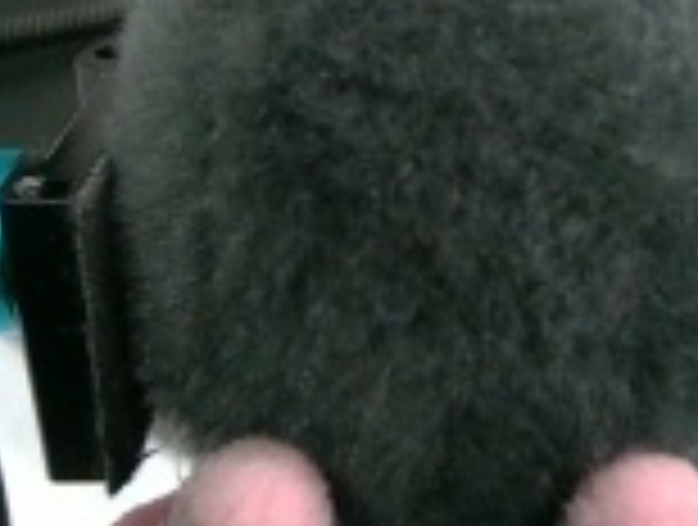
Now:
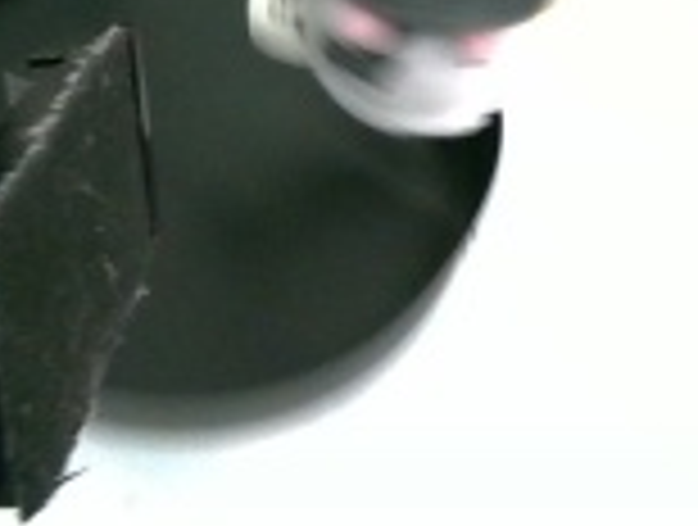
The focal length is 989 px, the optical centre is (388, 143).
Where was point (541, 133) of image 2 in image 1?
hidden
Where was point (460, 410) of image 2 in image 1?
hidden
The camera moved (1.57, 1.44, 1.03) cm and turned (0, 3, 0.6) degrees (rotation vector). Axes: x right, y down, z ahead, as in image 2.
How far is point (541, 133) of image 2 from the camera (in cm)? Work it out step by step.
Match in image 1: hidden, so can't triangulate
Estimated depth ≈ 28.5 cm
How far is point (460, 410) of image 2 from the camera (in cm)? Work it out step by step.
Match in image 1: hidden, so can't triangulate
Estimated depth ≈ 23.9 cm
